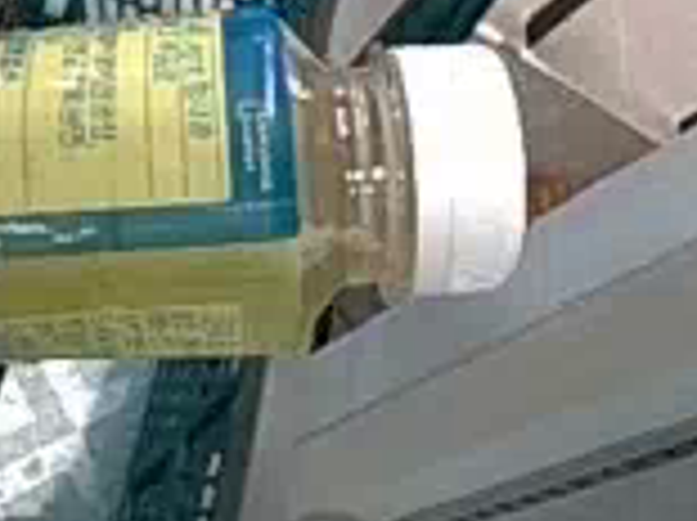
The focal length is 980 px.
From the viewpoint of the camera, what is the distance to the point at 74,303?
5.45 inches

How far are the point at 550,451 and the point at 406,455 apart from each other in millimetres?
55

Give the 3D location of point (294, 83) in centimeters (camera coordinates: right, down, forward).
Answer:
(-0.8, -2.6, 14.2)

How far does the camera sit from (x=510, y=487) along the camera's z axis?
40.5 centimetres

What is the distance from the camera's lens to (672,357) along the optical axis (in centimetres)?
30.9

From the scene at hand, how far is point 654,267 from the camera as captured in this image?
27.3 cm

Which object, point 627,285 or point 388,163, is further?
point 627,285

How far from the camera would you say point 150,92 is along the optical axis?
137 millimetres

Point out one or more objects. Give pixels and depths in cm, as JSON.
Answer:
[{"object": "bottle", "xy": [15, 150], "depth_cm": 13.4}]

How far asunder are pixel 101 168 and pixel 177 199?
0.011 m

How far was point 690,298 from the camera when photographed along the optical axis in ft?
0.925

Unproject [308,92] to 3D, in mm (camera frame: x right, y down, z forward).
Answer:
(-6, -25, 145)

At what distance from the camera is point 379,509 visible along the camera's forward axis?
43.7 centimetres

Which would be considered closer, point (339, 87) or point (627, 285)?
point (339, 87)

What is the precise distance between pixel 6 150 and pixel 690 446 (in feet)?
0.951

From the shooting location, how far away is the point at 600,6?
4.496ft

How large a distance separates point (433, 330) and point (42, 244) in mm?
219

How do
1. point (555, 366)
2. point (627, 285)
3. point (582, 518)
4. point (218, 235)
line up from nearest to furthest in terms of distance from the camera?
point (218, 235) < point (627, 285) < point (555, 366) < point (582, 518)
